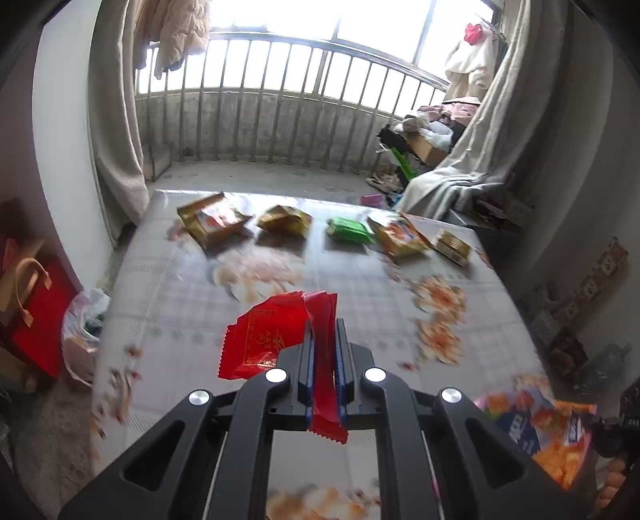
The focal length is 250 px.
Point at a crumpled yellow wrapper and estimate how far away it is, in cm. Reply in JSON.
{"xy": [285, 220], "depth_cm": 40.4}
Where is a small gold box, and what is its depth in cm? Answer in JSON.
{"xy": [453, 246], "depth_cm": 44.9}
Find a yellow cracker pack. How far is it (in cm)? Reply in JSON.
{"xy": [212, 222], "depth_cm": 38.1}
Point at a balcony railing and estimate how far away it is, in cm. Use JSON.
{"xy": [280, 96], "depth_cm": 161.0}
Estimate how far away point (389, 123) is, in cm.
184.7
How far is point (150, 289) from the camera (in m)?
0.283
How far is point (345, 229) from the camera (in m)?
0.423
